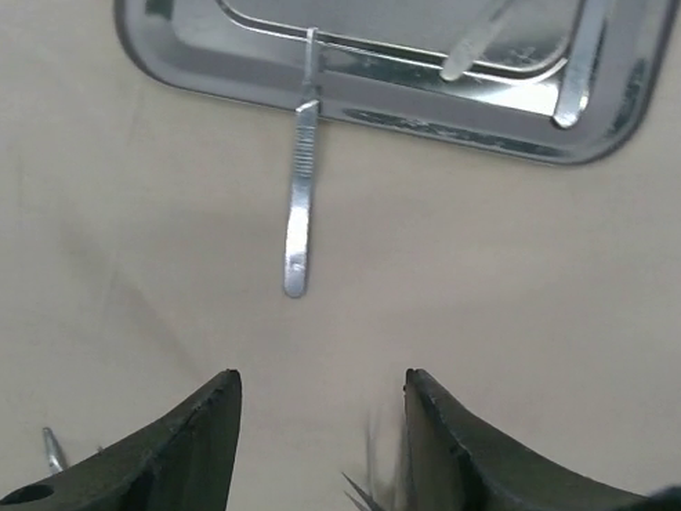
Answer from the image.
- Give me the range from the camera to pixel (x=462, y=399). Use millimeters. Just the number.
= 266
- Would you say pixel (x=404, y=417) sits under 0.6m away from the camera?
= Yep.
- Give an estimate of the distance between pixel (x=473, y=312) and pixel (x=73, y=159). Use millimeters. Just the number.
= 210
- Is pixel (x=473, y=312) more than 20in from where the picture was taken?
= Nope.
